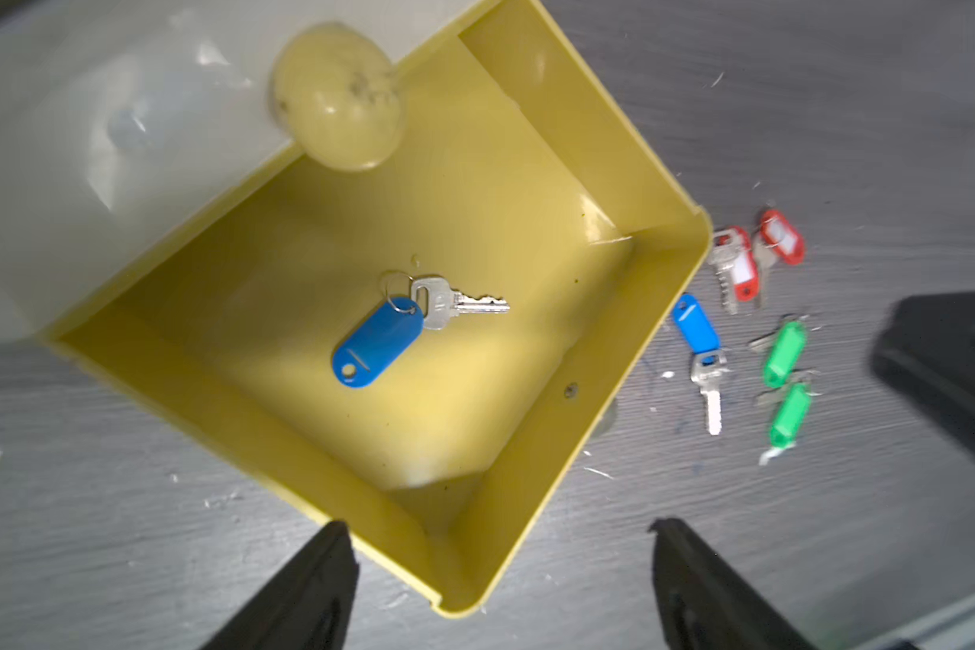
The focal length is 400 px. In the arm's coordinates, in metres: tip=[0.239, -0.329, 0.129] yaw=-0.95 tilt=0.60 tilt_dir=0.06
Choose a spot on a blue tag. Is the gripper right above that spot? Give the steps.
Blue tag: pixel (388, 331)
Where the gripper would land: (420, 434)
Offset right in the picture ~ -0.016 m
Offset up in the picture ~ 0.048 m
Picture right, in the arm's axes = (cos(yaw), sin(yaw)) = (cos(-0.95), sin(-0.95)) = (0.582, -0.813)
Picture up, in the arm's axes = (-sin(yaw), cos(yaw)) = (0.813, 0.582)
Move = offset right * picture right + offset up * picture up = -0.016 * (0.582, -0.813) + 0.048 * (0.813, 0.582) = (0.030, 0.041) m
New position = tip + move = (0.239, -0.329) + (0.030, 0.041) = (0.269, -0.288) m
Length of the move = sqrt(0.030**2 + 0.041**2) = 0.051 m
Lined up (within 0.02 m)? 0.051 >= 0.02, so no
